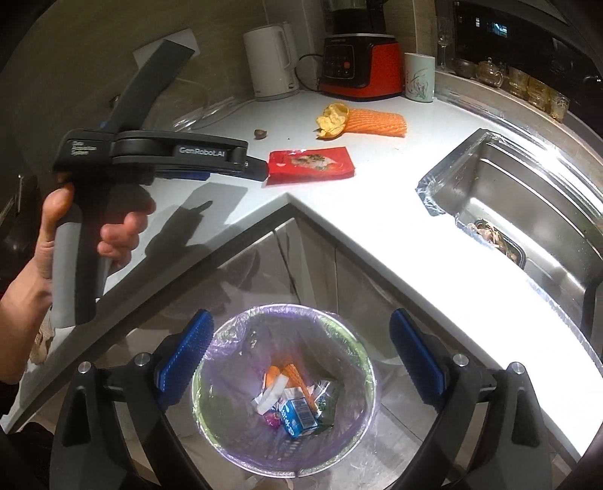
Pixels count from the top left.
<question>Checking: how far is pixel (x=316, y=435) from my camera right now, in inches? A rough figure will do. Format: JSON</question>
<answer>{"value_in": 14}</answer>
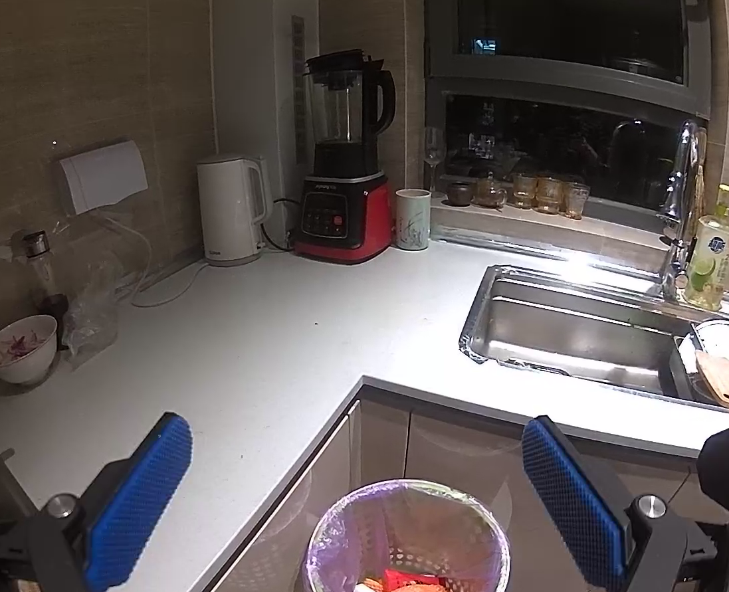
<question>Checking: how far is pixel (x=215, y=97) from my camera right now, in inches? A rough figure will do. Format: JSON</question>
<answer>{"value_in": 36}</answer>
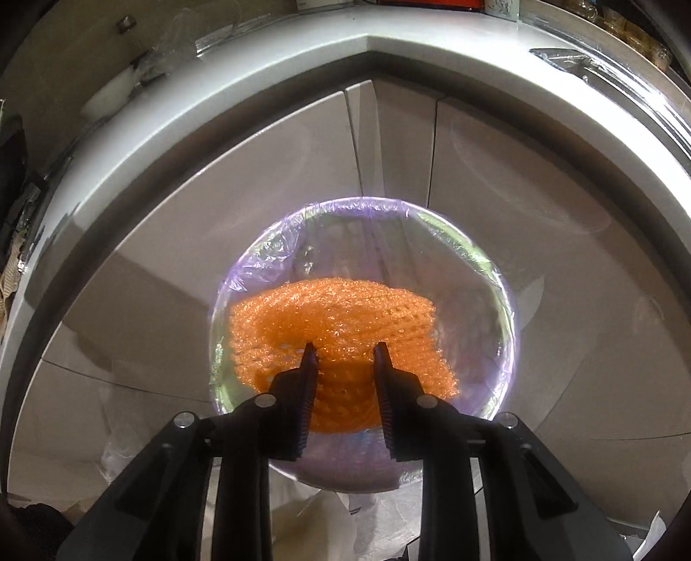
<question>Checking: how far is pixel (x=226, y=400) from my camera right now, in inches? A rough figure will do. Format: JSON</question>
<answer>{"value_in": 8}</answer>
